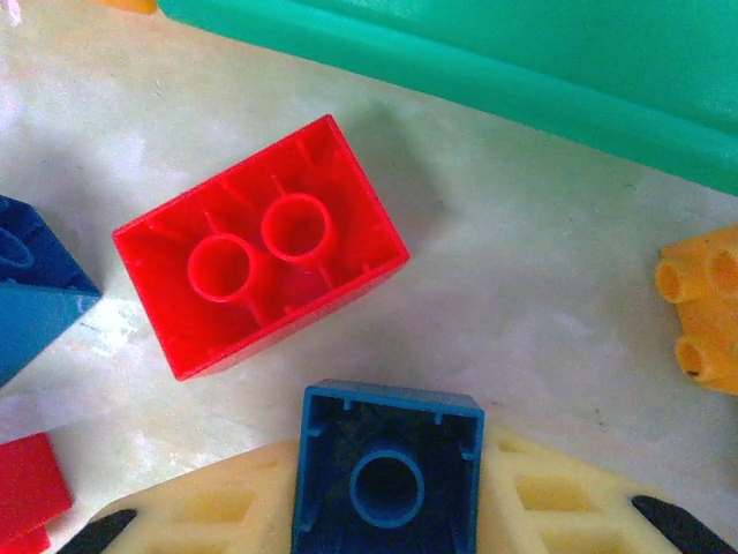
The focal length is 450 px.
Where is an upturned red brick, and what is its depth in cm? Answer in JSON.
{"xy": [260, 263], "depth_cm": 8.5}
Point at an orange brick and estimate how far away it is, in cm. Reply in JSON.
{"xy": [701, 302], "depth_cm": 8.8}
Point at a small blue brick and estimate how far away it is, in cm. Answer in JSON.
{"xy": [386, 473], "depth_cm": 8.3}
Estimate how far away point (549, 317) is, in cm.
10.0
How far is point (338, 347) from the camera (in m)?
0.103
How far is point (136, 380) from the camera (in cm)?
10.6
